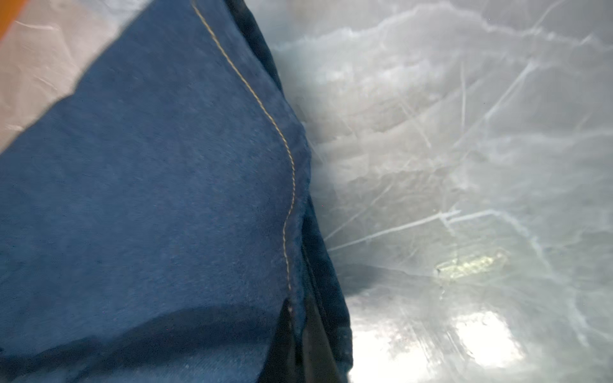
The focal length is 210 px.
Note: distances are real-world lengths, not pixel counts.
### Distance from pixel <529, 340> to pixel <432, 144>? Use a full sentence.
The real-world distance between pixel <432, 144> and pixel <529, 340> is approximately 0.094 m.

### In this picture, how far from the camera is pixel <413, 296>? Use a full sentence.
Pixel <413, 296> is at a depth of 0.114 m.

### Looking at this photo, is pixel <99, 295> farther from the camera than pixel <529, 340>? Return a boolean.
true

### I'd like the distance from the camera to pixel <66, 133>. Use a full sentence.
From the viewpoint of this photo, pixel <66, 133> is 0.182 m away.

